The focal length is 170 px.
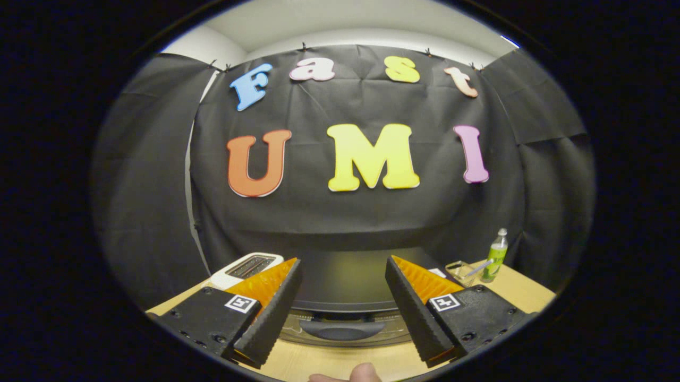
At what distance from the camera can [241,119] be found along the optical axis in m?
0.70

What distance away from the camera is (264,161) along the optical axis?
676mm

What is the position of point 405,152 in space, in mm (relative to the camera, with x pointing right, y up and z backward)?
(248, 195, -658)

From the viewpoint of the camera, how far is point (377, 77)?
2.232 feet

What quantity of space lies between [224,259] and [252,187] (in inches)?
19.02

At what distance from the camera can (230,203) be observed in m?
0.66

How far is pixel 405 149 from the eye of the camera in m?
0.66

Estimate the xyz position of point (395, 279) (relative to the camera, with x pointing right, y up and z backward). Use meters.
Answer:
(0.040, -0.078, -0.114)

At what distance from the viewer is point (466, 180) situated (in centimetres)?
61.4

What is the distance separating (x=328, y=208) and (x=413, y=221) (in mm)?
338

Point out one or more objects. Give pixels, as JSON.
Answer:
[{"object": "toaster oven", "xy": [345, 278]}, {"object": "small clear container", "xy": [461, 271]}, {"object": "white toaster", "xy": [247, 267]}, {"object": "green bottle", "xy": [495, 255]}, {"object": "wooden table", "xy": [329, 363]}]

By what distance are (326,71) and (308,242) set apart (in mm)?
972

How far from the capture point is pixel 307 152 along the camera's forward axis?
0.68m

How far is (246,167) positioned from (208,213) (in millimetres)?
363

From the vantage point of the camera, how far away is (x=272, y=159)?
0.68m
